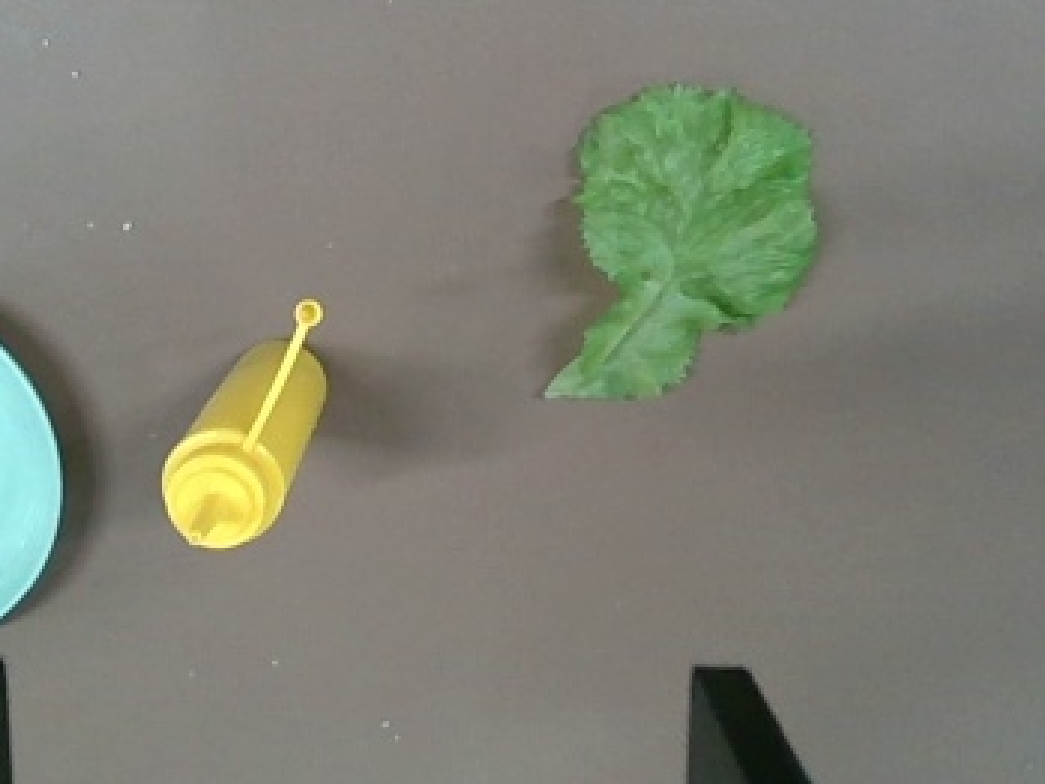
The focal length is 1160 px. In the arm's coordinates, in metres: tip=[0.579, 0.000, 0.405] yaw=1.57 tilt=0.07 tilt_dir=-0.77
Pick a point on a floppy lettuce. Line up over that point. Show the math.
Floppy lettuce: at (699, 213)
Going straight down, the gripper lands at: (446, 255)
Gap right in the picture ≈ 0.120 m
Gap up in the picture ≈ 0.021 m
Picture right, in the arm's axes = (cos(yaw), sin(yaw)) = (cos(1.57), sin(1.57)) = (0.001, 1.000)
Picture up, in the arm's axes = (-sin(yaw), cos(yaw)) = (-1.000, 0.001)
Move = gap right × picture right + gap up × picture up = 0.120 × (0.001, 1.000) + 0.021 × (-1.000, 0.001) = (-0.021, 0.120) m
Target = tip + move = (0.579, 0.000) + (-0.021, 0.120) = (0.558, 0.120) m
Distance to move = √((-0.021)² + 0.120²) = 0.122 m
Lined up before moving (within 0.02 m)? 0.122 ≥ 0.02, so no
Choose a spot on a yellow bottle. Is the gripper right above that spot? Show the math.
Yellow bottle: at (232, 468)
Going straight down, the gripper lands at: (446, 255)
Gap right in the picture ≈ -0.076 m
Gap up in the picture ≈ -0.056 m
Picture right, in the arm's axes = (cos(yaw), sin(yaw)) = (cos(1.57), sin(1.57)) = (0.001, 1.000)
Picture up, in the arm's axes = (-sin(yaw), cos(yaw)) = (-1.000, 0.001)
Move = gap right × picture right + gap up × picture up = -0.076 × (0.001, 1.000) + (-0.056) × (-1.000, 0.001) = (0.056, -0.076) m
Target = tip + move = (0.579, 0.000) + (0.056, -0.076) = (0.635, -0.076) m
Distance to move = √(0.056² + (-0.076)²) = 0.094 m
Lined up (within 0.02 m)? 0.094 ≥ 0.02, so no
